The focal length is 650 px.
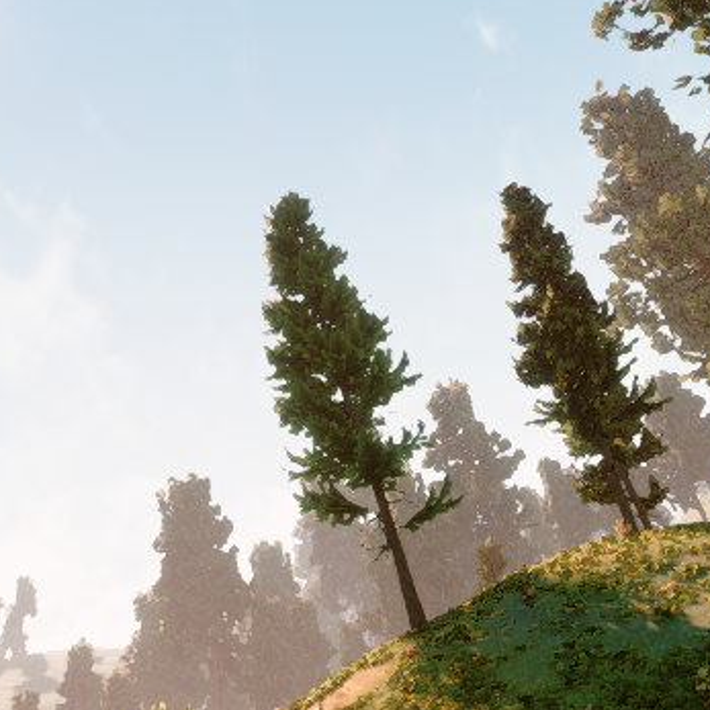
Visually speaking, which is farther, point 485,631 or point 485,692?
point 485,631

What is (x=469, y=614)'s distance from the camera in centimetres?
1770

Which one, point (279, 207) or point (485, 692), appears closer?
point (485, 692)

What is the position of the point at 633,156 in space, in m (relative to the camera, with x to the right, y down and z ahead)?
(30.47, -21.73, 67.21)

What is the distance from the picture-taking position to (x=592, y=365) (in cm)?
2534

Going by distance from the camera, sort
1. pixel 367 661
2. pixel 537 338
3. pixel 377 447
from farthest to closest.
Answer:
pixel 537 338 > pixel 377 447 > pixel 367 661

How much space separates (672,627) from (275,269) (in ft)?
58.5

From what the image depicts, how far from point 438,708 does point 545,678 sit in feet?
7.65

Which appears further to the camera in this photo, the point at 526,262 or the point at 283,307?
the point at 526,262

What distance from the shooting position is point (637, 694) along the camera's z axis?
11.9m

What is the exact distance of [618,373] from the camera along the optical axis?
24.1 meters

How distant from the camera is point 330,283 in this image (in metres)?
25.6

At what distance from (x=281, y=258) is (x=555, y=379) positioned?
12062mm

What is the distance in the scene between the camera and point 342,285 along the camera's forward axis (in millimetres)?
23605

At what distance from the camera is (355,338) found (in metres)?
22.2

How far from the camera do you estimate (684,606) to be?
46.4 ft

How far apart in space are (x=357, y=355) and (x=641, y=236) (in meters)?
46.4

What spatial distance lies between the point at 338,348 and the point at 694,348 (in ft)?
198

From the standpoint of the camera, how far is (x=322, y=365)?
22.8 meters

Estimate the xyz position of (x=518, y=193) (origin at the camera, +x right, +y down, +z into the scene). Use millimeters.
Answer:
(7592, -7415, 29142)

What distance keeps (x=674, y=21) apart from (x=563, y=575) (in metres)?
27.6

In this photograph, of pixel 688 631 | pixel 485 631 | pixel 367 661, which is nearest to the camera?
pixel 688 631

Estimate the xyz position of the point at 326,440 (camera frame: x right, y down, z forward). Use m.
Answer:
(-0.71, 2.59, 20.20)
